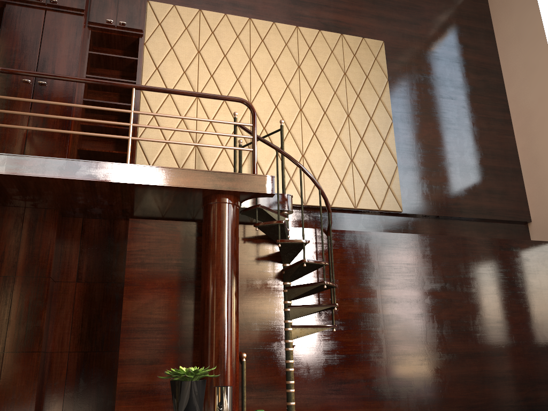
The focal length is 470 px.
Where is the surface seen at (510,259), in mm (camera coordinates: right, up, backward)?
(2510, -571, -5041)

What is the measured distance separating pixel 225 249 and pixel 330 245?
3.34ft

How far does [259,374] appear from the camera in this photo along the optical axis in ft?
13.0

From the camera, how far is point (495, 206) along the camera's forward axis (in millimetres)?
5952

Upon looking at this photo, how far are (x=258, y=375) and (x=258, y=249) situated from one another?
108 cm

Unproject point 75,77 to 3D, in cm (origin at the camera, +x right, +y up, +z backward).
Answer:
(-161, 104, -385)

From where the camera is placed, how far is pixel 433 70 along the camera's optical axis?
6373 mm

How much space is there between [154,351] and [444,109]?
4.68 metres

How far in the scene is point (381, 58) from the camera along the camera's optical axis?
614 centimetres

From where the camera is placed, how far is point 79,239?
4.44 m

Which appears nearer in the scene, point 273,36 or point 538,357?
point 538,357

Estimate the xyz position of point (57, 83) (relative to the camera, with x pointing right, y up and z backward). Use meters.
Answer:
(-2.01, 1.13, -4.40)

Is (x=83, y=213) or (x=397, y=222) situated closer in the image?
(x=83, y=213)

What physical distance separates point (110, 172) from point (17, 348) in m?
1.63

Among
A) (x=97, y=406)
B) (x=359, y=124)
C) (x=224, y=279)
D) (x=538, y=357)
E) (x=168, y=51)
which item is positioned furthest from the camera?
(x=359, y=124)

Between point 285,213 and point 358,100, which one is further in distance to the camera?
point 358,100

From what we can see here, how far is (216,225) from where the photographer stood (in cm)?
388

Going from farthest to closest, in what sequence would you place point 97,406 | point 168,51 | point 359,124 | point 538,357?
point 359,124 > point 168,51 > point 538,357 > point 97,406

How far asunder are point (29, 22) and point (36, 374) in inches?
126

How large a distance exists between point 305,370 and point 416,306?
1278mm

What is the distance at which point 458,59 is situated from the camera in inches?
258

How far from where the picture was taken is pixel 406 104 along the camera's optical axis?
6066mm

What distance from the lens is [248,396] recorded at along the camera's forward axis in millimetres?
3901
